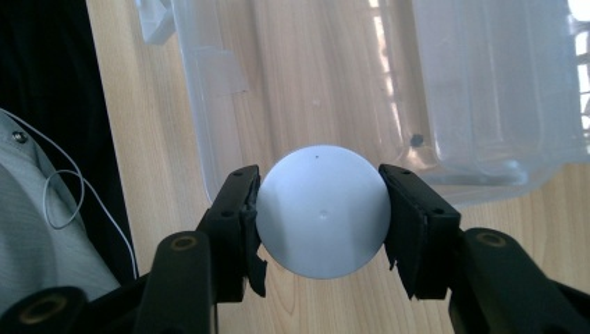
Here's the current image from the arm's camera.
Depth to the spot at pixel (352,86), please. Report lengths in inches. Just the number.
9.8
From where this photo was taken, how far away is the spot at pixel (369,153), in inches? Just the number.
10.0
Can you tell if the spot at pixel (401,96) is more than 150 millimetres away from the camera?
yes
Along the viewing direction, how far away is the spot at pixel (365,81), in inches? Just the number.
9.8
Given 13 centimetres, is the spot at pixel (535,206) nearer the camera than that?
no
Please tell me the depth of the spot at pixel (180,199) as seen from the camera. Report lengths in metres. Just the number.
0.249
